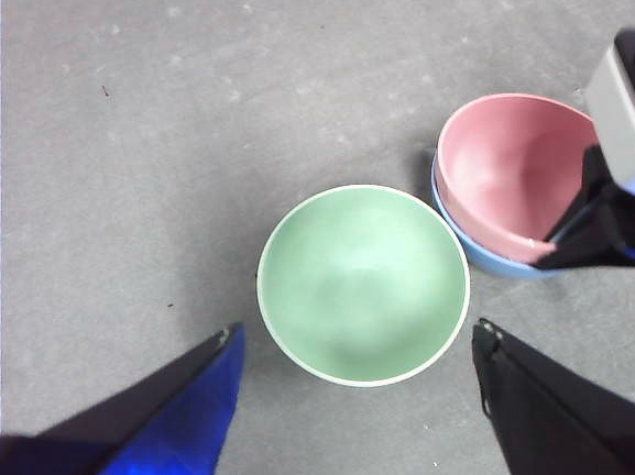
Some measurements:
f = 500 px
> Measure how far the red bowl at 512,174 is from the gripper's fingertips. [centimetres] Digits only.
35.5
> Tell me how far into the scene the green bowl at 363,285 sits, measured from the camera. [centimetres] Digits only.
42.4
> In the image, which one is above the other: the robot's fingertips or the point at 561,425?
the robot's fingertips
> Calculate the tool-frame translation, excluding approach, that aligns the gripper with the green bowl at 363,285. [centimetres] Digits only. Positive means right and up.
0.2, -11.7
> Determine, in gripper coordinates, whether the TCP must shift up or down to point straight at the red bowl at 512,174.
down
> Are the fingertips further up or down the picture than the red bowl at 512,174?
down
